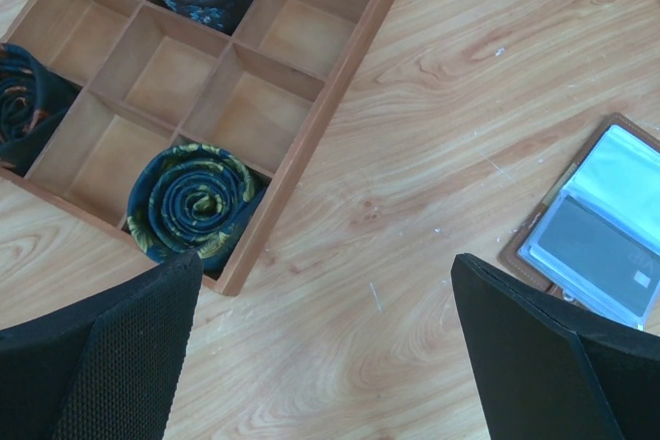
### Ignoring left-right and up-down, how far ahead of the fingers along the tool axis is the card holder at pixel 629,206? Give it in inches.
5.2 in

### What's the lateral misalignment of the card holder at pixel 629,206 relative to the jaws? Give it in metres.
0.229 m to the right

